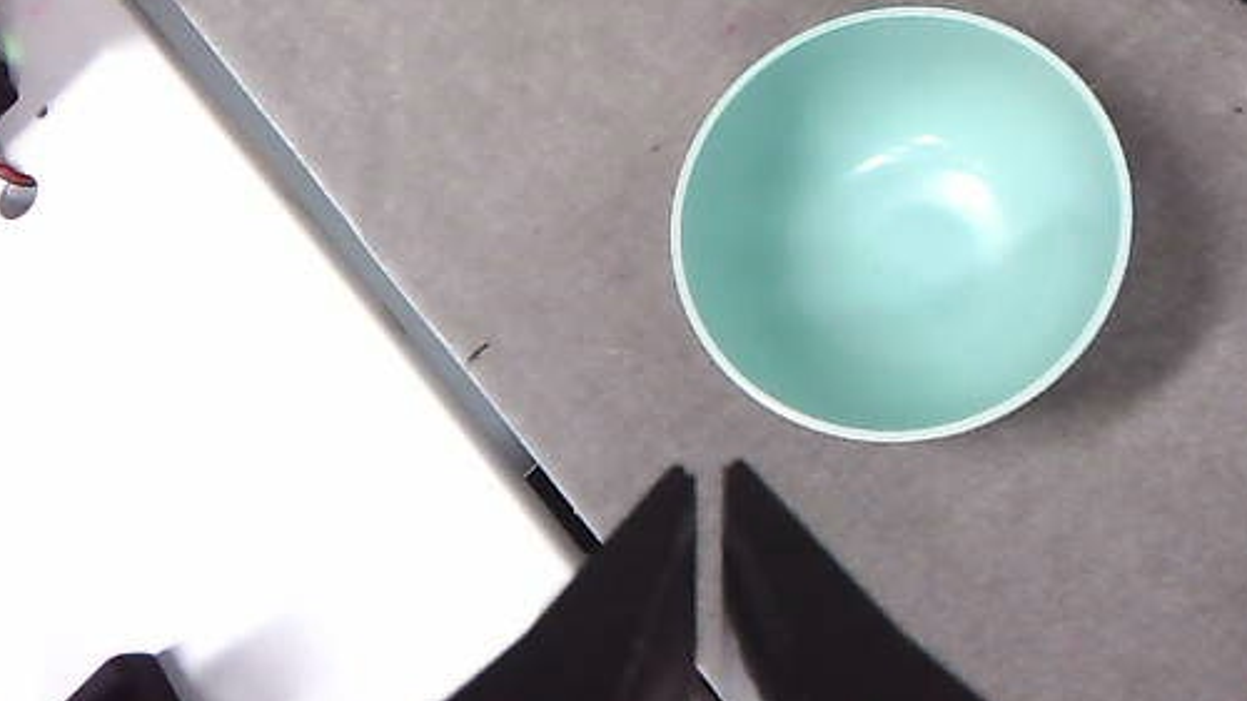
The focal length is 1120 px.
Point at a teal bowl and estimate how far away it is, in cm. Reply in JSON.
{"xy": [901, 208], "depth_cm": 34.8}
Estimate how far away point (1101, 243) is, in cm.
28.2
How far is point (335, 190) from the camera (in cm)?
41.7
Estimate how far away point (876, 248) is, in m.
0.348
